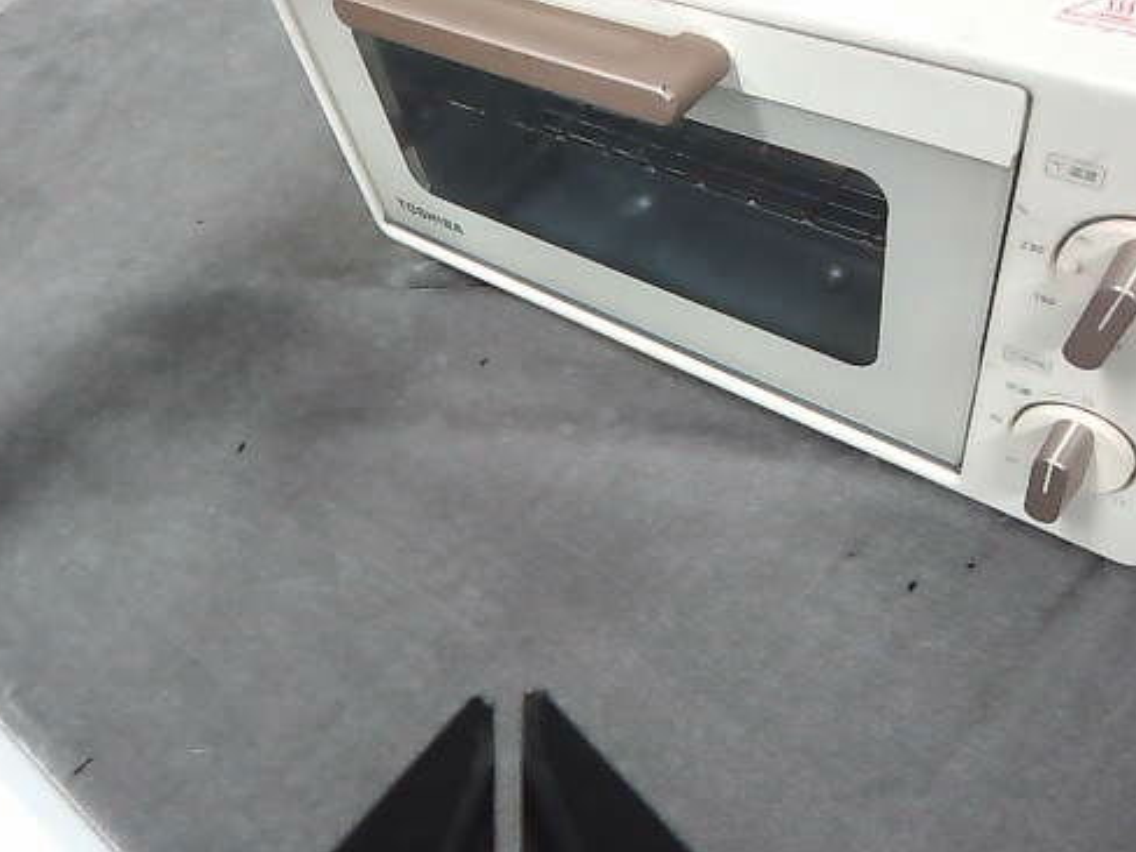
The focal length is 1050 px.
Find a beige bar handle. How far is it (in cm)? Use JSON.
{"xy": [620, 68], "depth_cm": 29.5}
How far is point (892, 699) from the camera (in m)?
0.367
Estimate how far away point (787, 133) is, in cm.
30.2
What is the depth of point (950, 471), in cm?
37.2
